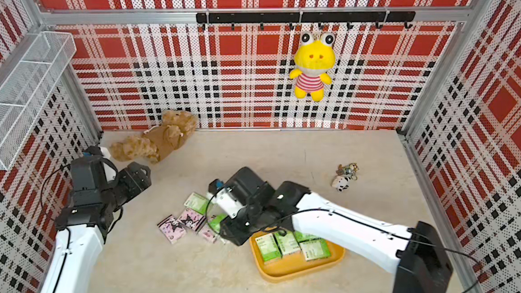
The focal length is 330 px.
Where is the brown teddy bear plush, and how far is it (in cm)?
(154, 143), 107.4 cm
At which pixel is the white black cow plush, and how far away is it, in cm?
(340, 183), 106.1 cm
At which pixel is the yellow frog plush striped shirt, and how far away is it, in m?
(315, 56), 0.925 m
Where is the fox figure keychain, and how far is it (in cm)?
(351, 169), 110.3 cm
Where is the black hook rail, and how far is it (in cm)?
(349, 17), 90.5 cm
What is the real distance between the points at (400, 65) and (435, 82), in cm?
13.0
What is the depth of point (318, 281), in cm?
86.8
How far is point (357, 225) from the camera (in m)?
0.516
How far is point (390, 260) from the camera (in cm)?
47.2
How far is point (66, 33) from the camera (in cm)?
89.1
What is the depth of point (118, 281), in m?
0.899
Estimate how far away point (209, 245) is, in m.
0.951
